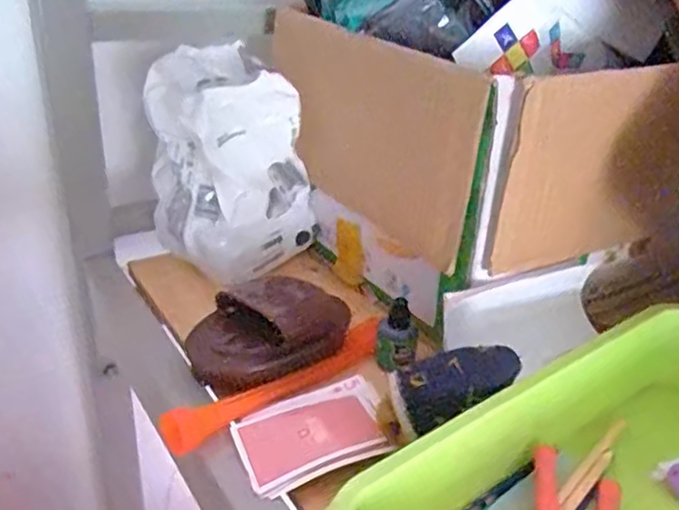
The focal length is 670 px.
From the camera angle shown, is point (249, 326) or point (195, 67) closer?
point (249, 326)

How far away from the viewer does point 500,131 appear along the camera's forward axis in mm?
437

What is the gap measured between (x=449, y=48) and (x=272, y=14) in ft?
0.649

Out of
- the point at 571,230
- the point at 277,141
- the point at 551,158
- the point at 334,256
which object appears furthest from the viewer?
the point at 334,256

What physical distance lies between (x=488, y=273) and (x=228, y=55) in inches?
12.61

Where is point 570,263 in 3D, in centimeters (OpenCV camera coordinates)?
(17.8, 0.6, 51.3)

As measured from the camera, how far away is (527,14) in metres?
0.524

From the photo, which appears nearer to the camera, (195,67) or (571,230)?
(571,230)

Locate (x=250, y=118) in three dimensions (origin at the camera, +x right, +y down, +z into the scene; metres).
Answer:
(-0.075, -0.115, 0.562)

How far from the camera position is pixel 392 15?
0.493 meters

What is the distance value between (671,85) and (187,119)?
367 mm

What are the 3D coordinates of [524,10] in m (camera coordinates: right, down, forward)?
(0.146, -0.193, 0.523)

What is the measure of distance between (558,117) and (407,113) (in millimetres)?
122

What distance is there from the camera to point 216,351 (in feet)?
1.622

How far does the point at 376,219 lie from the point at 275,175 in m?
0.101

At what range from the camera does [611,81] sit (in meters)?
0.448

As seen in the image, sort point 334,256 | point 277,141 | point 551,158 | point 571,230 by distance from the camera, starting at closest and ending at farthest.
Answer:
point 551,158
point 571,230
point 277,141
point 334,256

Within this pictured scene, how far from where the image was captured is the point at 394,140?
53.9 centimetres

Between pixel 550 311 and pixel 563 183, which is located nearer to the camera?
pixel 563 183

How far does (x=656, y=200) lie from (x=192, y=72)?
0.418 m

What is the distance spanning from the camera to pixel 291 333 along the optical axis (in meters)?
0.495

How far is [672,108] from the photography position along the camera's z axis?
48.8cm

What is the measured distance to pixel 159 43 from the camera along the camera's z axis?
616mm
